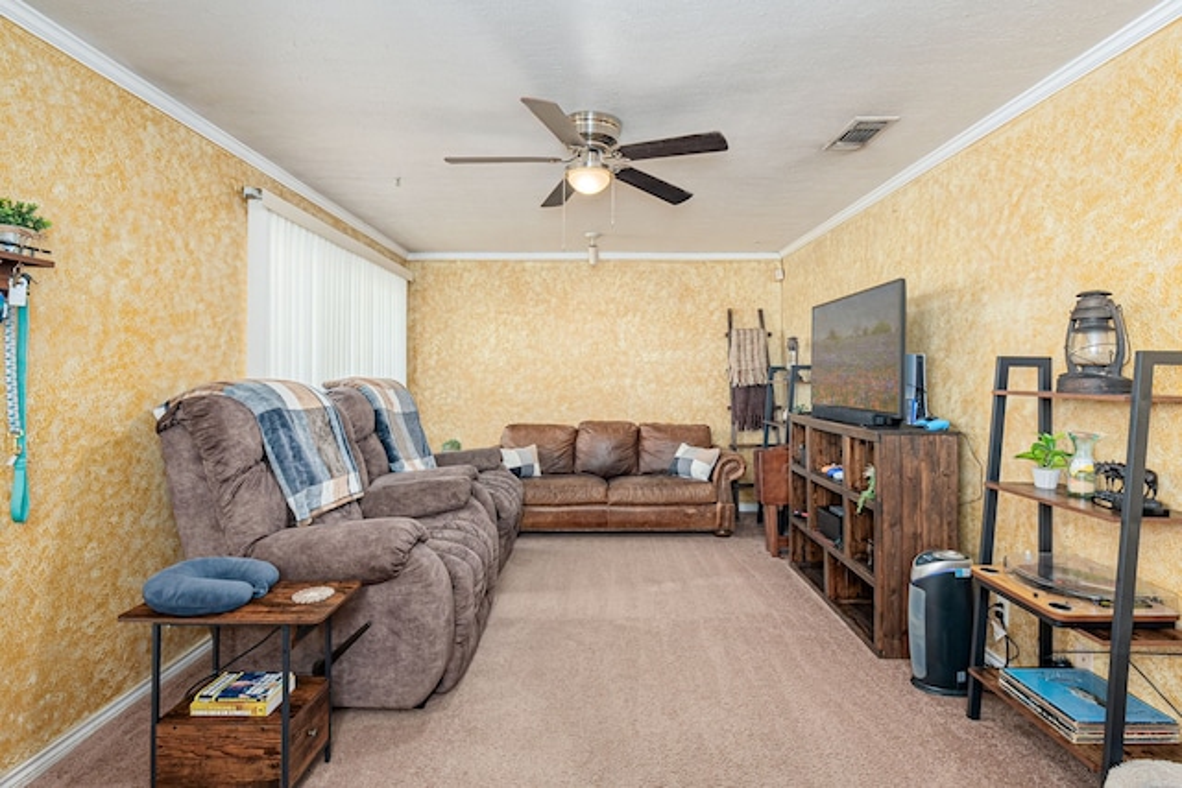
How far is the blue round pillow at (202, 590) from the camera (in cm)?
185.9
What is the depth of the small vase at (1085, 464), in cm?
212.5
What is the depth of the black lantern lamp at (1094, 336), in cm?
206.1
